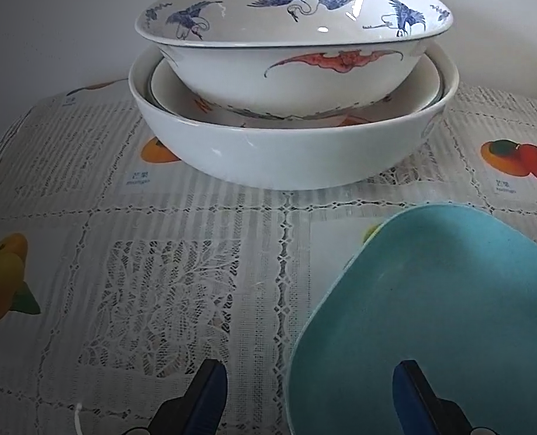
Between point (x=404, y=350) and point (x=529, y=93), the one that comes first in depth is point (x=404, y=350).
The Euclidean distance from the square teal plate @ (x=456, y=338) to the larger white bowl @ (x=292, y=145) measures 11 cm.
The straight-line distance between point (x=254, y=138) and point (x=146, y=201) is 10 cm.
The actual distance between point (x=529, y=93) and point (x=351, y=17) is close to 24 cm.
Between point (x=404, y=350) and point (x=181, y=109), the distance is 16 cm.
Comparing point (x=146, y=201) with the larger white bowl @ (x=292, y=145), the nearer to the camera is the larger white bowl @ (x=292, y=145).
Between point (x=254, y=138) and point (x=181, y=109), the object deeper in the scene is point (x=181, y=109).
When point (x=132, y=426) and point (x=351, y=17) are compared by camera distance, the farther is point (x=351, y=17).
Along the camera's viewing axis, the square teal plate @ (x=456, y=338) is 14 cm out.
